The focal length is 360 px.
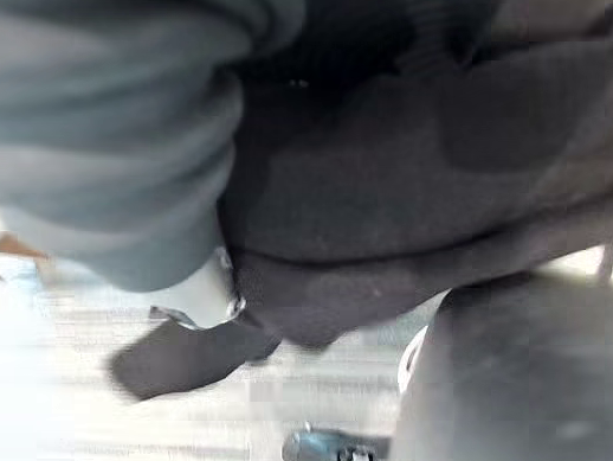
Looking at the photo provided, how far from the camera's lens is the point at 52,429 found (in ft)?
2.446

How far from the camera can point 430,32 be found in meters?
0.099

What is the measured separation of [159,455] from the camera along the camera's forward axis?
702mm

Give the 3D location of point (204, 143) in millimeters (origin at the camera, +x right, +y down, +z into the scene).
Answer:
(-20, -17, 70)

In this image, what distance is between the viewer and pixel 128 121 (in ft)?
0.191

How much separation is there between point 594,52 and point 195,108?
9.3 centimetres

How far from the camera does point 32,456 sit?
74.6cm

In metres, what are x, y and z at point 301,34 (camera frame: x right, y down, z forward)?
(-0.002, -0.049, 0.096)

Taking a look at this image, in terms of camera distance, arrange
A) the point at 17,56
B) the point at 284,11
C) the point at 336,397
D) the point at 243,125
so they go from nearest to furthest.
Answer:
1. the point at 17,56
2. the point at 284,11
3. the point at 243,125
4. the point at 336,397

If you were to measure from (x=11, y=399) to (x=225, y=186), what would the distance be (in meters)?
1.043

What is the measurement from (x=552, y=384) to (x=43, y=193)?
0.427ft

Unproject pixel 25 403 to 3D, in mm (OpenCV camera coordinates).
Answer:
(-650, 399, 765)

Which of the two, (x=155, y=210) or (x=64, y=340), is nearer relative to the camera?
(x=155, y=210)

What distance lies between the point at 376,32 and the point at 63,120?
0.077 meters

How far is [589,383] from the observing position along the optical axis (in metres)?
0.095

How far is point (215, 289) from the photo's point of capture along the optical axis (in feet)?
0.295

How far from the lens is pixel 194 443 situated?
0.693 m

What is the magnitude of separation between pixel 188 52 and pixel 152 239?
0.129 ft

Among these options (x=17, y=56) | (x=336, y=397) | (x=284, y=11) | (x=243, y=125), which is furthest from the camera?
(x=336, y=397)

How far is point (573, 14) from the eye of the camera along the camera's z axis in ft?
0.327

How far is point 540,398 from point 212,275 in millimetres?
93

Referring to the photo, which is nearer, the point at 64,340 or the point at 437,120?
the point at 437,120

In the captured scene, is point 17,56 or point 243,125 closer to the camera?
point 17,56
